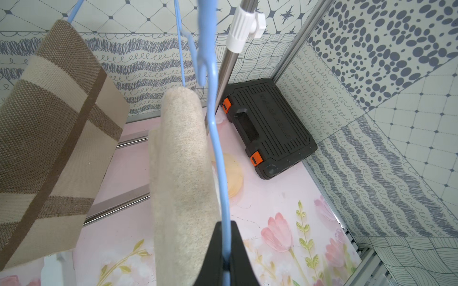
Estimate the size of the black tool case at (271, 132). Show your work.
Real size ~ 36.5 cm
Opposite edges: (243, 82), (291, 166)
Size in pixels = sqrt((291 - 243)**2 + (166 - 82)**2) = 97 px
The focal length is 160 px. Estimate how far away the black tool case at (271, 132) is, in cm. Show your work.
Distance from the camera = focal length * real size / size in pixels = 160 * 36.5 / 97 = 60.2 cm
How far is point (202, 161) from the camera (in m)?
0.17
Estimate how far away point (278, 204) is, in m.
0.56
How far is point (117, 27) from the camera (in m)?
0.33
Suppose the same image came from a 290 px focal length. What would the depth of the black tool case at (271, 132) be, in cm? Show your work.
Distance from the camera = focal length * real size / size in pixels = 290 * 36.5 / 97 = 109.1 cm
